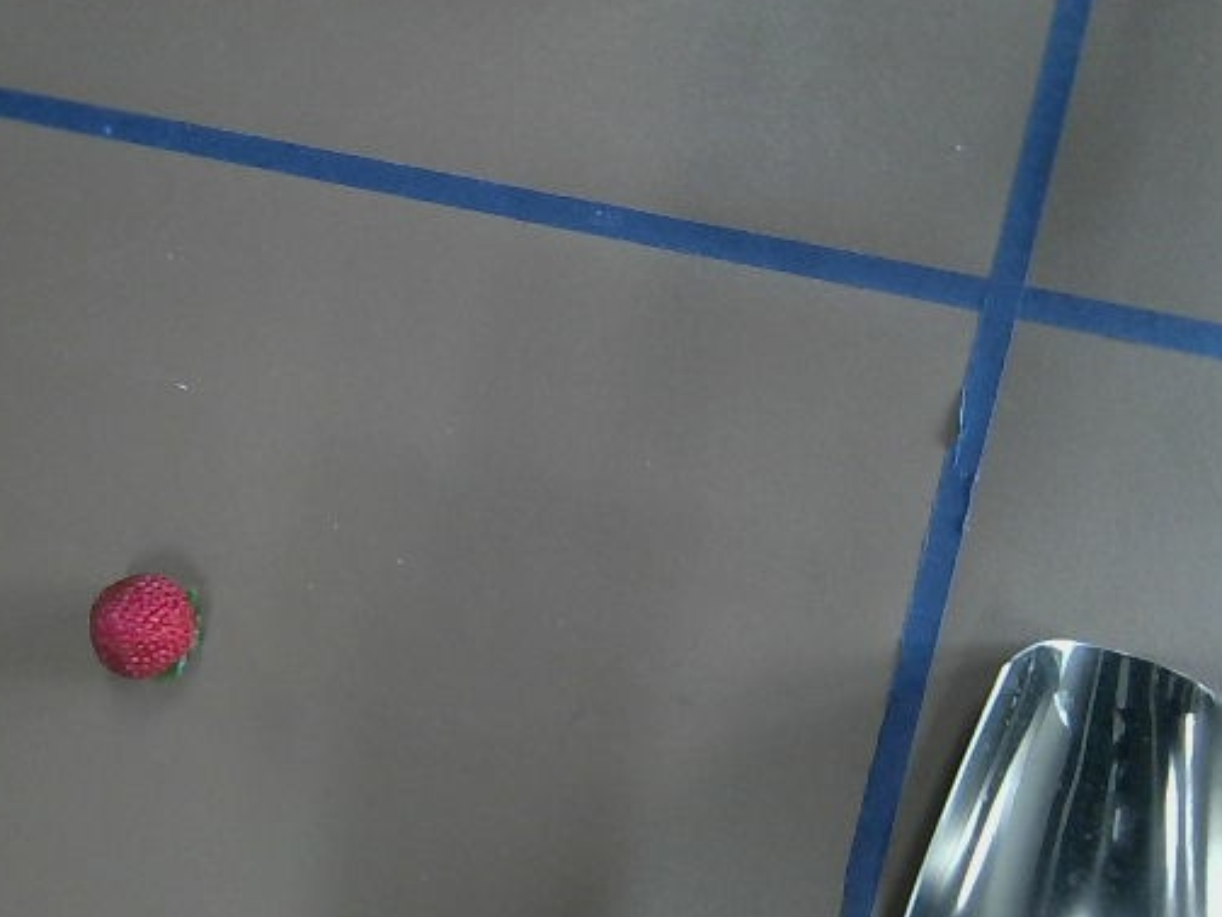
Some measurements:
(1) Across, is the strawberry bigger than 6.9 centimetres? True or false?
Solution: false
(2) Tell me the distance from the camera to the strawberry. Measure in centimeters. Leave out the unit.
Solution: 33.5
